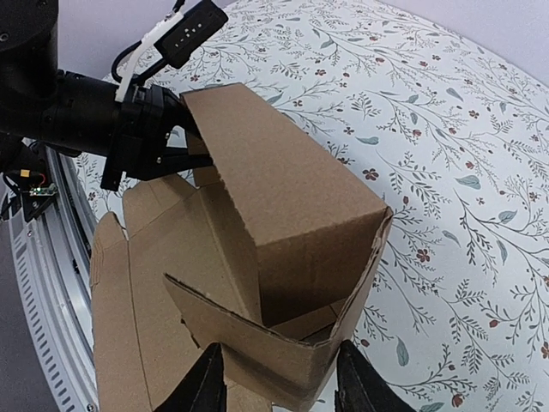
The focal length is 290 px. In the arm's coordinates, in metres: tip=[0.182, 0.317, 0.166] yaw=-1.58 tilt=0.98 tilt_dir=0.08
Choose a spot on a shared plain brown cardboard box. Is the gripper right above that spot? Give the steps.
Shared plain brown cardboard box: at (268, 251)
Where the gripper would land: (279, 354)
Error right in the picture ≈ 0.002 m
Error up in the picture ≈ 0.028 m
Picture right, in the arm's axes = (cos(yaw), sin(yaw)) = (cos(-1.58), sin(-1.58)) = (-0.009, -1.000)
Picture up, in the arm's axes = (-sin(yaw), cos(yaw)) = (1.000, -0.009)
Move = error right × picture right + error up × picture up = 0.002 × (-0.009, -1.000) + 0.028 × (1.000, -0.009) = (0.028, -0.002) m
Target = tip + move = (0.182, 0.317) + (0.028, -0.002) = (0.210, 0.315) m
Distance to move = √(0.028² + (-0.002)²) = 0.028 m
Lined up (within 0.02 m)? 0.028 ≥ 0.02, so no
